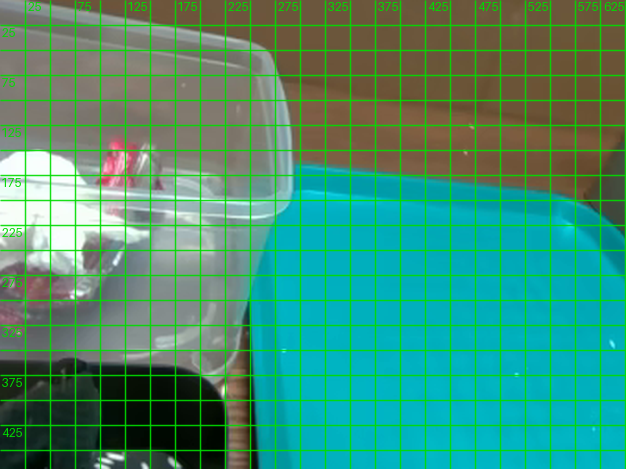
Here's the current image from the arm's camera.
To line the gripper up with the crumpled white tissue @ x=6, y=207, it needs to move 13.5 centimeters to the left.
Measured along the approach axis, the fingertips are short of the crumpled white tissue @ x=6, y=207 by 11.5 centimeters.
